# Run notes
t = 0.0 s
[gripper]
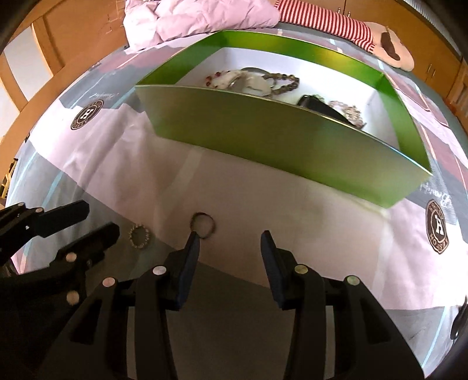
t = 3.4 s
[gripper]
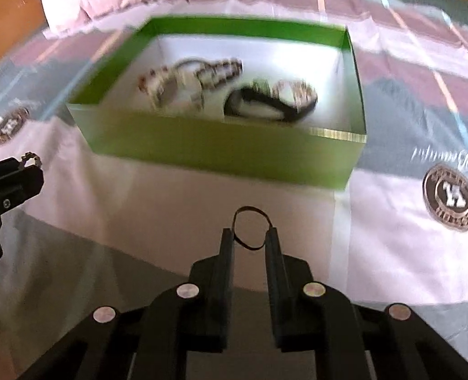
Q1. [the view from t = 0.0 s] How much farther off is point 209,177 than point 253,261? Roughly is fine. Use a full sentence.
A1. The depth gap between point 253,261 and the farther point 209,177 is 33 millimeters.

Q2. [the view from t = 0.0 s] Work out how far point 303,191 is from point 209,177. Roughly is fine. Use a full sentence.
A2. Going straight from point 303,191 to point 209,177 covers 85 millimeters.

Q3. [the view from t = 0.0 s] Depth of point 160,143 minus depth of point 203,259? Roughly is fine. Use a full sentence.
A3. How much farther point 160,143 is than point 203,259 from the camera: 53 millimeters.

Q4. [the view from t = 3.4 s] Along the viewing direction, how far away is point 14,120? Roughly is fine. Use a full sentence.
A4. Point 14,120 has a depth from the camera of 340 millimeters.

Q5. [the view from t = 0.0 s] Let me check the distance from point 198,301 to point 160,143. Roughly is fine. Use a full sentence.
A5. The estimated distance from point 160,143 to point 198,301 is 160 millimeters.

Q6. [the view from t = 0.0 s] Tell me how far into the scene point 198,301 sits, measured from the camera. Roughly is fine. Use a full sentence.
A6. Looking through the camera, point 198,301 is about 114 millimeters away.

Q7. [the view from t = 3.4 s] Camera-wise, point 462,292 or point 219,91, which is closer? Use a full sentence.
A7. For point 462,292 versus point 219,91, closer to the camera is point 462,292.

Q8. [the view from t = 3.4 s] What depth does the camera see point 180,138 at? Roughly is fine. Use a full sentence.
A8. Point 180,138 lies at roughly 232 millimeters from the camera.

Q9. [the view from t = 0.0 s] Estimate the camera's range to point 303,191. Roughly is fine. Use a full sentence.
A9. Point 303,191 has a depth from the camera of 151 millimeters.

